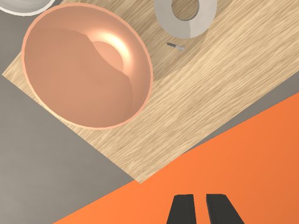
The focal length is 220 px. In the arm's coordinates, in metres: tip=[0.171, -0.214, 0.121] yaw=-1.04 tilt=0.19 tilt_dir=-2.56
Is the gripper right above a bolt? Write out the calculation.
Bolt: at (176, 46)
Going straight down, the gripper lands at: (183, 72)
Gap right in the picture ≈ -0.009 m
Gap up in the picture ≈ 0.036 m
Picture right, in the arm's axes = (cos(yaw), sin(yaw)) = (cos(-1.04), sin(-1.04)) = (0.506, -0.862)
Picture up, in the arm's axes = (-sin(yaw), cos(yaw)) = (0.862, 0.506)
Move = gap right × picture right + gap up × picture up = -0.009 × (0.506, -0.862) + 0.036 × (0.862, 0.506) = (0.026, 0.026) m
New position = tip + move = (0.171, -0.214) + (0.026, 0.026) = (0.197, -0.188) m
Length of the move = √(0.026² + 0.026²) = 0.037 m
Lined up (within 0.02 m)? 0.037 ≥ 0.02, so no
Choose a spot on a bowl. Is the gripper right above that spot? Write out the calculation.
Bowl: at (87, 66)
Going straight down, the gripper lands at: (183, 72)
Gap right in the picture ≈ -0.128 m
Gap up in the picture ≈ 0.013 m
Picture right, in the arm's axes = (cos(yaw), sin(yaw)) = (cos(-1.04), sin(-1.04)) = (0.506, -0.862)
Picture up, in the arm's axes = (-sin(yaw), cos(yaw)) = (0.862, 0.506)
Move = gap right × picture right + gap up × picture up = -0.128 × (0.506, -0.862) + 0.013 × (0.862, 0.506) = (-0.054, 0.117) m
New position = tip + move = (0.171, -0.214) + (-0.054, 0.117) = (0.117, -0.097) m
Length of the move = √((-0.054)² + 0.117²) = 0.129 m
Lined up (within 0.02 m)? 0.129 ≥ 0.02, so no
